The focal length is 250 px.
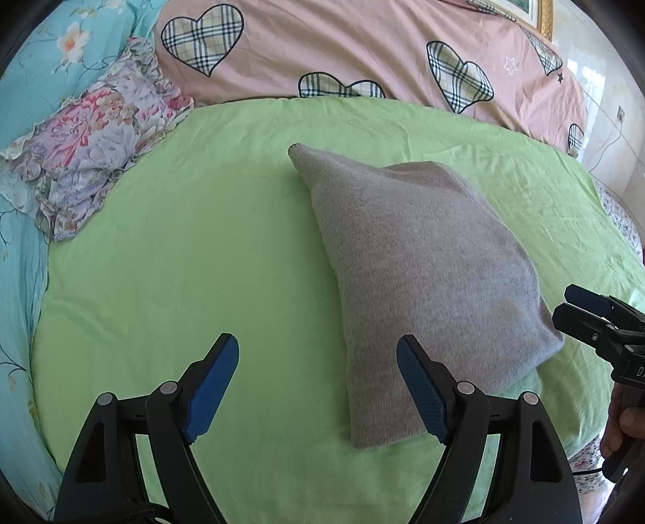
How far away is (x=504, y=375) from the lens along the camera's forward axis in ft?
0.447

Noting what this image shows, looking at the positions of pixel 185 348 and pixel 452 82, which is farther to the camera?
pixel 452 82

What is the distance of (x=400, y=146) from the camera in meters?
0.378

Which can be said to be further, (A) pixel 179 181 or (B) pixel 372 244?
(A) pixel 179 181

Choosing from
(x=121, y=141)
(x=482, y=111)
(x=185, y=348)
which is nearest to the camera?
(x=185, y=348)

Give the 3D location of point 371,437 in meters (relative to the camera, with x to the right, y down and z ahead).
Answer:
(0.035, 0.108, 0.131)

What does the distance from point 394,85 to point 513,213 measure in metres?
0.376

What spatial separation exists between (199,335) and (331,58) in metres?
0.551

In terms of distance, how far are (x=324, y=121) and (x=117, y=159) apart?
0.400 m

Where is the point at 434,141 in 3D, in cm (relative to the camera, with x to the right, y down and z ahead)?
(23.1, -25.5, 40.4)

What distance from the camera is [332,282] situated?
0.714 ft

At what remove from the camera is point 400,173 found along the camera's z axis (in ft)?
0.871

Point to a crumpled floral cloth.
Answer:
[92, 132]

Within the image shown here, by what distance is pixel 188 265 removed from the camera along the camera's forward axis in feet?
0.743

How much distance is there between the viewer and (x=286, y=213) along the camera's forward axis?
27.1cm

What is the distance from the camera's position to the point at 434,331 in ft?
0.471

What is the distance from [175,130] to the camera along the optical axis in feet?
1.322

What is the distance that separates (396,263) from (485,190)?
0.339m
